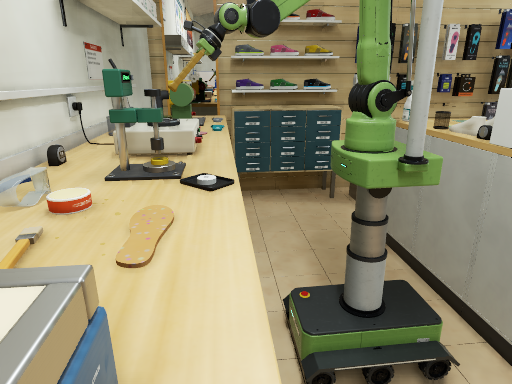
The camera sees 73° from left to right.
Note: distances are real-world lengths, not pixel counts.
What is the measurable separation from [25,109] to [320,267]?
1812 mm

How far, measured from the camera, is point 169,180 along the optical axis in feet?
3.322

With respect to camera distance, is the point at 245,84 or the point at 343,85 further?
the point at 343,85

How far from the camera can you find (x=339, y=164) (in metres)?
1.283

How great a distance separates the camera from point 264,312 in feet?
1.439

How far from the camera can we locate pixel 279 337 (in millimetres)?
1660

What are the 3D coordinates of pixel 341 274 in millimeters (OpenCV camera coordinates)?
(543, 524, 2192)

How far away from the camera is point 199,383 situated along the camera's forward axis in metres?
0.337

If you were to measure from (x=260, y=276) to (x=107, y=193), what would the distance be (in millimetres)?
1440

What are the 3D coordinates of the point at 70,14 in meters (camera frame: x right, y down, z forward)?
(-0.835, -0.799, 1.553)

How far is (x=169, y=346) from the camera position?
15.09 inches

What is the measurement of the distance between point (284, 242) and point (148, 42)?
2.288 m

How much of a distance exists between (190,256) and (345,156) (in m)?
0.815

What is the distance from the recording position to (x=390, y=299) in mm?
1545

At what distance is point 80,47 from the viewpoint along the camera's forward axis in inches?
65.08

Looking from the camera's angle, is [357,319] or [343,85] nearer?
[357,319]

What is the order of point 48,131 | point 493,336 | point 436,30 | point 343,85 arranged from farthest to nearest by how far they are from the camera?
point 343,85 → point 493,336 → point 48,131 → point 436,30

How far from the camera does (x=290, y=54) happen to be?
129.98 inches

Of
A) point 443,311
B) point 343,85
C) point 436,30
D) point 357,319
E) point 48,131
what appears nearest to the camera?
point 436,30

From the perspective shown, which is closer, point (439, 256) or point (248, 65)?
point (439, 256)

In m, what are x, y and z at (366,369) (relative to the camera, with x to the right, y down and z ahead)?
(0.441, 0.708, 1.376)

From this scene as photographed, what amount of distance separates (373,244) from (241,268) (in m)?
0.953

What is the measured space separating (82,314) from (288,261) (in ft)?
7.110
